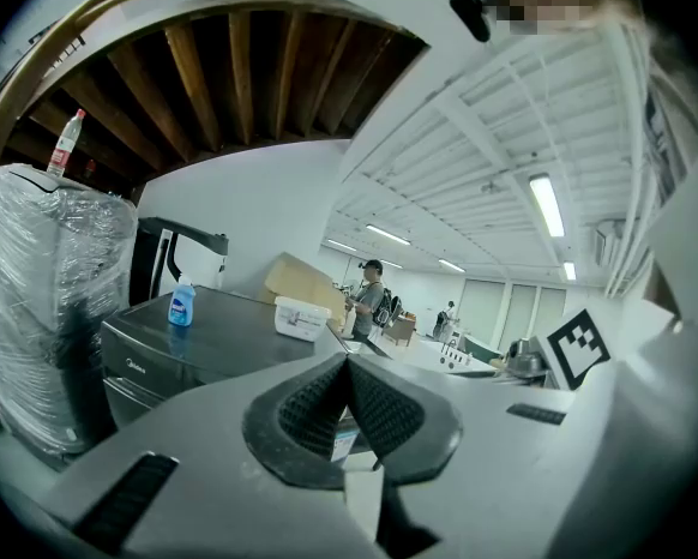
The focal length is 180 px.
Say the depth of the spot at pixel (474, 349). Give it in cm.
Roughly 377.0 centimeters from the viewpoint.
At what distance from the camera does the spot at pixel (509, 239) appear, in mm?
Somewhere near 2556 millimeters.
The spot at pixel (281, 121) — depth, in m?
1.088 meters.
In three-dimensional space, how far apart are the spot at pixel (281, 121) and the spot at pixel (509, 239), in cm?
Best guess: 370.8 centimeters.
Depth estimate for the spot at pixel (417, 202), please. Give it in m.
Close to 2.686 meters.
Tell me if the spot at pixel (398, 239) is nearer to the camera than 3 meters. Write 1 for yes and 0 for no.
0
